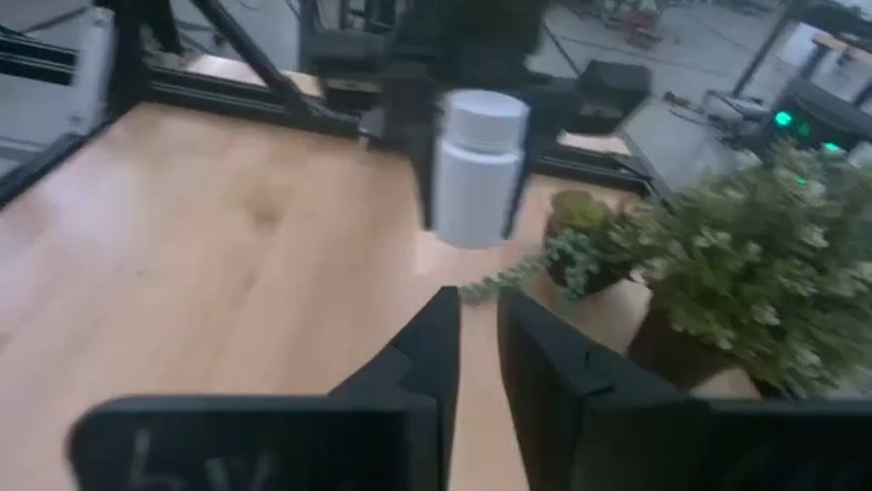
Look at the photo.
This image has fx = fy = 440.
Starting above the white cap near column 485, row 115, does the gripper need to move left in the image to reach the potted plant near column 755, row 243?
=> no
If one person said the white cap near column 485, row 115 is left of the potted plant near column 755, row 243 and another said the potted plant near column 755, row 243 is left of the white cap near column 485, row 115, which claim would be wrong, the second claim or the first claim?
=> the second claim
Scanning the photo from top to bottom, do you reach the potted plant near column 755, row 243 before the white cap near column 485, row 115?
=> no
Taking the top-left corner as the origin, which would have the maximum y pixel coordinate, the potted plant near column 755, row 243 or the white cap near column 485, row 115?
=> the potted plant
